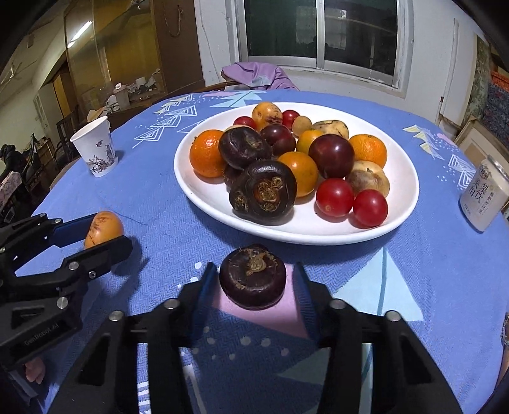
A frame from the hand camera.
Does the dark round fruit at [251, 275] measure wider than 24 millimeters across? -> Yes.
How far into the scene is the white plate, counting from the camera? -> 144 millimeters.
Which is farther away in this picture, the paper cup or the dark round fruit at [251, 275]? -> The paper cup.
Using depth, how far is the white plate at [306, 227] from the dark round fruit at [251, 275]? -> 58 millimeters.
